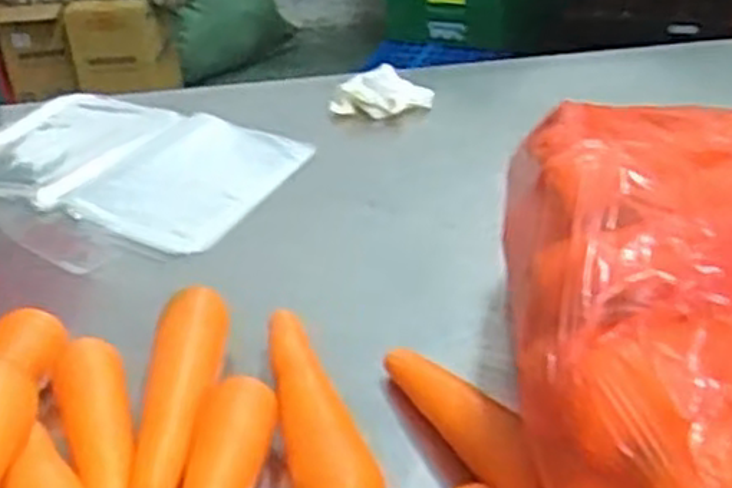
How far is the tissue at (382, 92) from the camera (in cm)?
99.1
